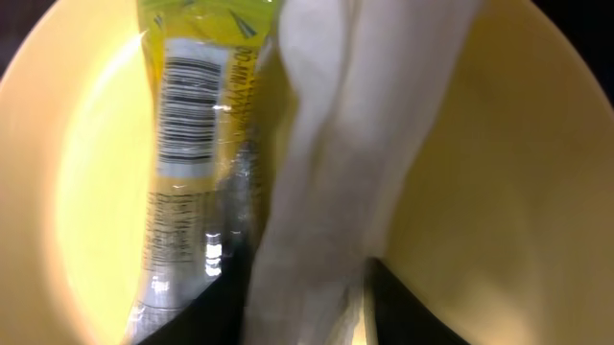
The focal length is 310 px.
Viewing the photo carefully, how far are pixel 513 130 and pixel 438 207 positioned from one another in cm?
3.1

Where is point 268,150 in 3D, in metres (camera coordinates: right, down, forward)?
(-0.011, -0.006, 0.096)

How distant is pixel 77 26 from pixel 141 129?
36 millimetres

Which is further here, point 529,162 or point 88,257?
point 88,257

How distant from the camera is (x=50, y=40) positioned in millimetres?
96

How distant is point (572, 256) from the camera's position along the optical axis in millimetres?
82

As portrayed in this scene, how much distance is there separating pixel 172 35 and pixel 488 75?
8.7cm

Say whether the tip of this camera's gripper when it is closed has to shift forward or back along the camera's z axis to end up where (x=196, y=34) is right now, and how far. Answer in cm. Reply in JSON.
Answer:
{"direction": "back", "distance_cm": 1.7}

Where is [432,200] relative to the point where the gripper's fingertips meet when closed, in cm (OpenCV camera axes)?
(4.2, -2.5, 0.6)

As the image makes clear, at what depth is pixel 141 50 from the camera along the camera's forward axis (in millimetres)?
103

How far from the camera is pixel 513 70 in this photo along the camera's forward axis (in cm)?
8.5

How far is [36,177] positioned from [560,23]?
0.555ft

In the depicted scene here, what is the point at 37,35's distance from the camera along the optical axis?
95 millimetres

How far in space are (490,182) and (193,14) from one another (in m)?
0.096

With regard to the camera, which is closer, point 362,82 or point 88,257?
point 362,82

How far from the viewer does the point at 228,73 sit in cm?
8.2

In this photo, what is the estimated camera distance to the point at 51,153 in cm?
10.5

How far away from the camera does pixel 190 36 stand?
78 mm

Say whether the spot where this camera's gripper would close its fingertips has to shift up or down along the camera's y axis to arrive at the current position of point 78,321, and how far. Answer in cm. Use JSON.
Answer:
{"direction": "down", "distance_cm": 2.1}

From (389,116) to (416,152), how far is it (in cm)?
1.6

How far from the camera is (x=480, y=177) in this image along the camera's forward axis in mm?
96

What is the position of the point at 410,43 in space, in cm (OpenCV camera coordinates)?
(3.0, -3.6, 8.7)

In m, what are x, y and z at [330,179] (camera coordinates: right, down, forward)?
(0.008, 0.002, 0.091)

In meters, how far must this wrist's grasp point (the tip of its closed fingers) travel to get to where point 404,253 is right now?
0.035

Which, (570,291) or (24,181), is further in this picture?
(24,181)
